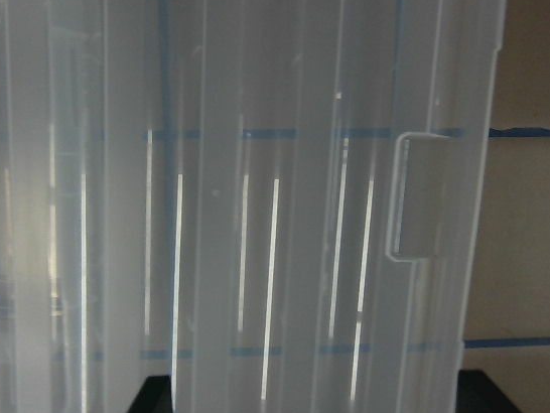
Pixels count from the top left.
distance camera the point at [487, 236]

About 514 millimeters

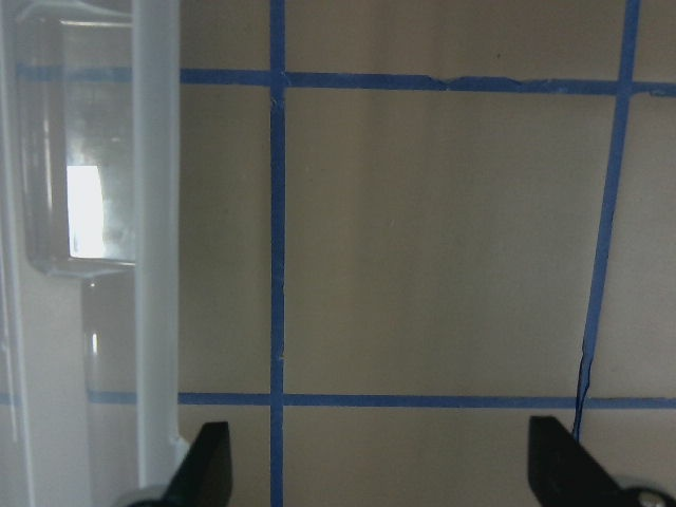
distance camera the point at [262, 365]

About 381 millimeters

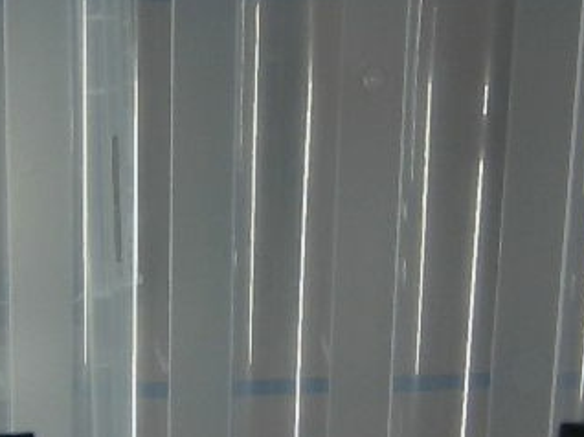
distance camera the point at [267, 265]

About 515 millimeters

